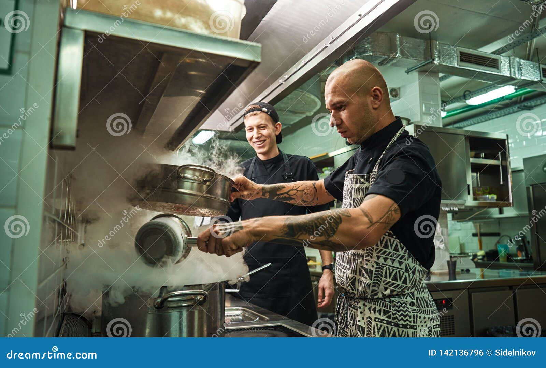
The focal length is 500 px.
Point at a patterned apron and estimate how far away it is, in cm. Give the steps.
Location: (381, 282)
Edges: (351, 170), (394, 336)
Apparent size = √((394 − 351)² + (336 − 170)²) = 171 px
Physical size ≈ 48.2 cm
Depth = focal length × physical size ÷ apparent size = 500 × 48.2 ÷ 171 = 140.9 cm
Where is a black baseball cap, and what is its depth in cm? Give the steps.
Location: (268, 112)
Edges: (254, 102), (282, 141)
Apparent size = √((282 − 254)² + (141 − 102)²) = 48 px
Physical size ≈ 21.1 cm
Depth = focal length × physical size ÷ apparent size = 500 × 21.1 ÷ 48 = 219.8 cm
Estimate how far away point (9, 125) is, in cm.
95.1
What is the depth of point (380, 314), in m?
1.406
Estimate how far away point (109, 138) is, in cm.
139.2
